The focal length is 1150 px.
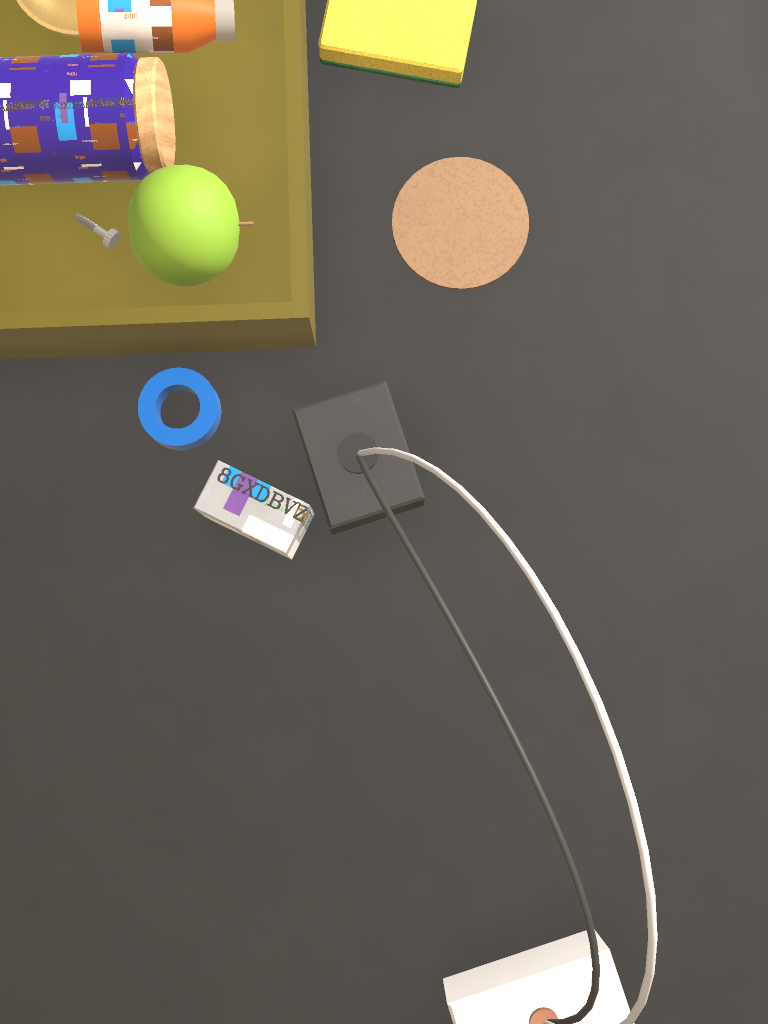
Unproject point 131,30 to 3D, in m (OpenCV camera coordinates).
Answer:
(-0.171, -0.325, 0.774)

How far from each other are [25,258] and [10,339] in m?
0.088

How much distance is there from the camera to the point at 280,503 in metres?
0.769

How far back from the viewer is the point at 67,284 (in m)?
0.840

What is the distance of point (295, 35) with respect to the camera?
0.787m

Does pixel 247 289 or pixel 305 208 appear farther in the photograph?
pixel 247 289

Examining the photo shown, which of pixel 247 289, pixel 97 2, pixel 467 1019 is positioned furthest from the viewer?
pixel 247 289

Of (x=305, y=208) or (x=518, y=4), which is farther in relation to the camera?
(x=518, y=4)

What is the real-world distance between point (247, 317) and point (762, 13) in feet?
1.523

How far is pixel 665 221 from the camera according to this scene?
2.781 ft

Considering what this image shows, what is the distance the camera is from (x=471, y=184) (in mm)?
847

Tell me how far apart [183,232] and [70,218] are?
13.1 centimetres

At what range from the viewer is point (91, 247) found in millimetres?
843

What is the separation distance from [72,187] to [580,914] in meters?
0.636

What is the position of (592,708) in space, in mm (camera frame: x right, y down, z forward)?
(146, 138, 803)

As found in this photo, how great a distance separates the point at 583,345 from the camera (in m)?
0.836

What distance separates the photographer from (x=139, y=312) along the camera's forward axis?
76.3 centimetres
